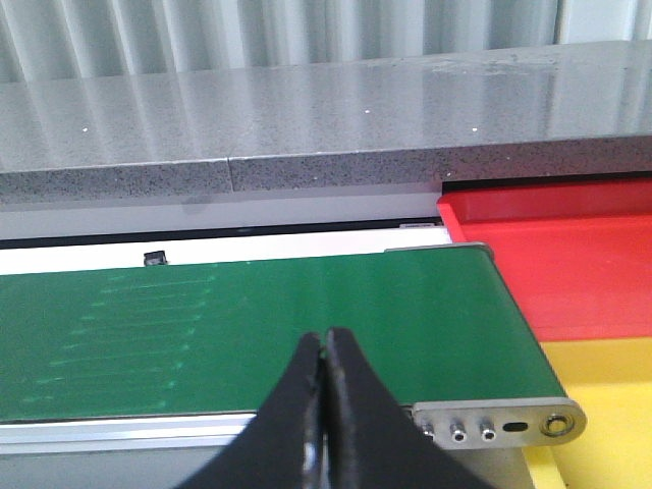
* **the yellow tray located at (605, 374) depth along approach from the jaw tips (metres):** 0.180
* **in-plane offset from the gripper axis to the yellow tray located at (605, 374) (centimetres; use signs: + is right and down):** 18.0, 13.1
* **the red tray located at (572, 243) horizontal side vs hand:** right
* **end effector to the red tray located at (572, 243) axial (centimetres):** 36.4
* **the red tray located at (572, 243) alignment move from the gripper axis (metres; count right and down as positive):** 0.239, 0.113
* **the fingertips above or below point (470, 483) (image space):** above
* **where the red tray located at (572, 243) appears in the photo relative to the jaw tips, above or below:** above
